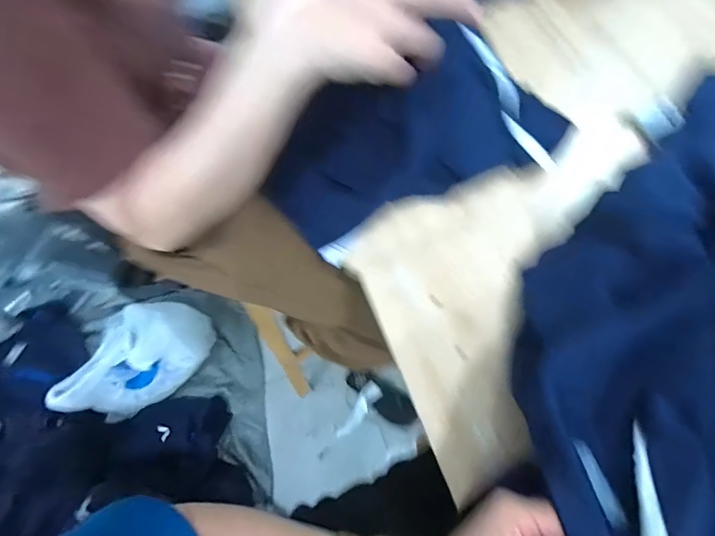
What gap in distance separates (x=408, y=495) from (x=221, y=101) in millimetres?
511

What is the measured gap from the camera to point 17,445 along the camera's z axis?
1103 millimetres

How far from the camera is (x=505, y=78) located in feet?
1.883

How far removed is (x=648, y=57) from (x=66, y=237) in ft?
5.197

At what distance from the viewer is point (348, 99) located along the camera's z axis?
22.34 inches

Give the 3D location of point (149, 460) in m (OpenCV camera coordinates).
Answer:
(-0.532, 0.499, 1.168)

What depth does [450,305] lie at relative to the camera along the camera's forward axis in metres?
0.503

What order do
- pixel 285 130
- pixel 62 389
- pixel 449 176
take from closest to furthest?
pixel 285 130
pixel 449 176
pixel 62 389

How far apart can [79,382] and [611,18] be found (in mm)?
1466

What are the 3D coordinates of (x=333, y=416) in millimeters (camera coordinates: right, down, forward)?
(-64, 419, 1230)

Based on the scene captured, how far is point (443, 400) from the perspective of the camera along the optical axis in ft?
1.514

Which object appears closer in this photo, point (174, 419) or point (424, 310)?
point (424, 310)

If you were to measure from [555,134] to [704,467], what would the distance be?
43.1 cm

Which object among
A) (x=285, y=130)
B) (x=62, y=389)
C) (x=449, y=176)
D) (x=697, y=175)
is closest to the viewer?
(x=285, y=130)

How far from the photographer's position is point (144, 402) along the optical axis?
1.256 m

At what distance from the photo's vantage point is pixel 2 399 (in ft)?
4.542

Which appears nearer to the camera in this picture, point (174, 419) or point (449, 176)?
point (449, 176)

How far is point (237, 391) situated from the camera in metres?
1.275

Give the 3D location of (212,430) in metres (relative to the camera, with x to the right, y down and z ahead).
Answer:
(-0.396, 0.450, 1.236)

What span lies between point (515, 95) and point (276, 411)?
1.032 metres

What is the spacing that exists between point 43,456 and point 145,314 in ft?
1.315

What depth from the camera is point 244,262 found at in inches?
22.62

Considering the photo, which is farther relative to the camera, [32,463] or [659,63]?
[32,463]
